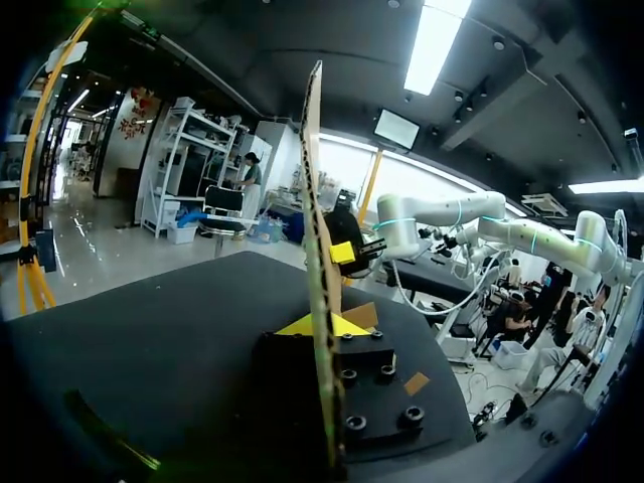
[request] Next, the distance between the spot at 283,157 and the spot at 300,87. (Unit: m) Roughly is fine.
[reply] 1.8
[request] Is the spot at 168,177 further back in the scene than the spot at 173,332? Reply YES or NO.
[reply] YES.
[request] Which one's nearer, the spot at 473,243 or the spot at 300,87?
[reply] spot at 473,243
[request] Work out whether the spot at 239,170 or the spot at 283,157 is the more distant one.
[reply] spot at 283,157
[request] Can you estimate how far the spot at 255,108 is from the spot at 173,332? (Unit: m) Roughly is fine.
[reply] 5.2
